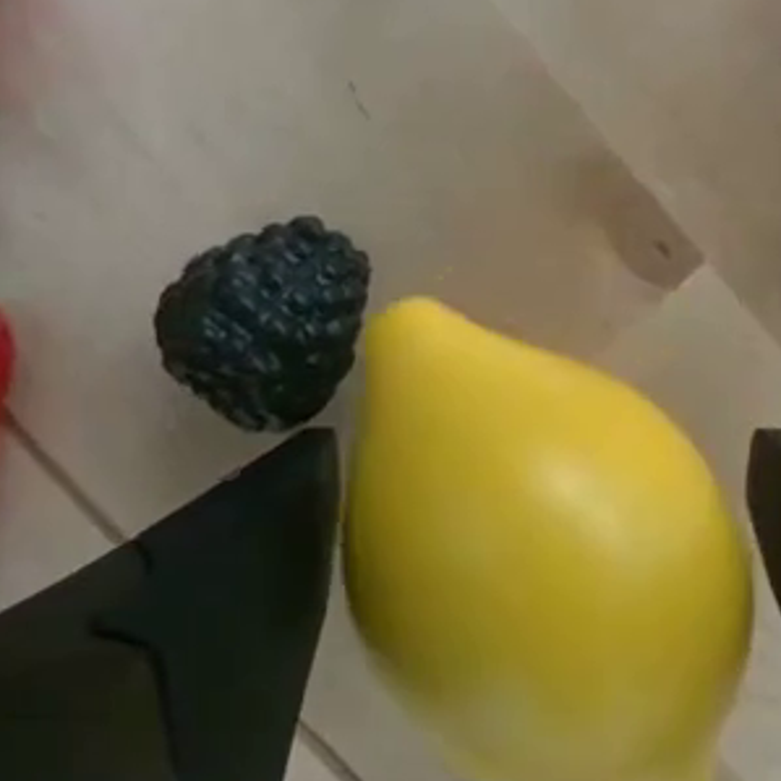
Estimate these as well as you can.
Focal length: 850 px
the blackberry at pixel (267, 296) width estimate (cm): 2.3
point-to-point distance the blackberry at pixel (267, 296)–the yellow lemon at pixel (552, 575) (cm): 4.6
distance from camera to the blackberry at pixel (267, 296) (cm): 10.1
